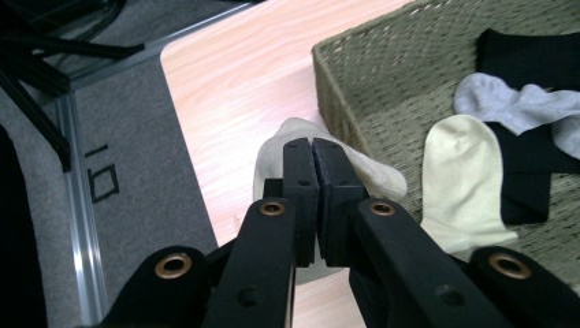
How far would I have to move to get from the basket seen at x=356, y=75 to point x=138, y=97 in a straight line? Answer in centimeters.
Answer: about 108.0 centimeters
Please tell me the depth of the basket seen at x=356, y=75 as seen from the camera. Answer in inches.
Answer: about 13.6 inches
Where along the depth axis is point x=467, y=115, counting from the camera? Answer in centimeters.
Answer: about 32.9 centimeters
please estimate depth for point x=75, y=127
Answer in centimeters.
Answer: about 116.9 centimeters
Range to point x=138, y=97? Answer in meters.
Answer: about 1.171 meters
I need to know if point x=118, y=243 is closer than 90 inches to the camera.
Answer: yes
